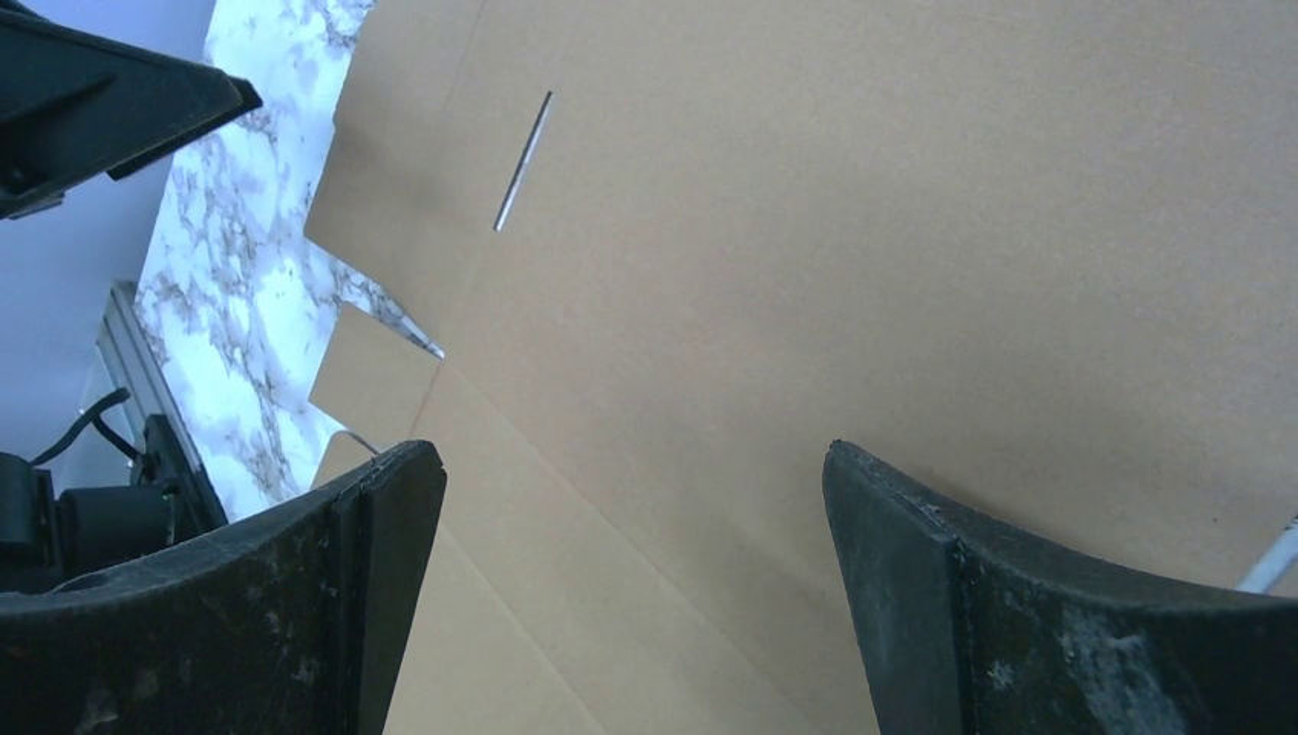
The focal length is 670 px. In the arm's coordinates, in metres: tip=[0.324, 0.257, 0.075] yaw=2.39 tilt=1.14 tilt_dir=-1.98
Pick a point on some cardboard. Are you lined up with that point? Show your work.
Cardboard: at (899, 225)
Spot straight below the gripper: (760, 459)
Gap right in the picture ≈ 0.045 m
Gap up in the picture ≈ 0.060 m
Picture right, in the arm's axes = (cos(yaw), sin(yaw)) = (cos(2.39), sin(2.39)) = (-0.731, 0.683)
Picture up, in the arm's axes = (-sin(yaw), cos(yaw)) = (-0.683, -0.731)
Move = gap right * picture right + gap up * picture up = 0.045 * (-0.731, 0.683) + 0.060 * (-0.683, -0.731) = (-0.074, -0.013) m
Goal = tip + move = (0.324, 0.257) + (-0.074, -0.013) = (0.250, 0.244) m
Length of the move = sqrt((-0.074)^2 + (-0.013)^2) = 0.075 m
Lined up (within 0.02 m)? 0.075 >= 0.02, so no
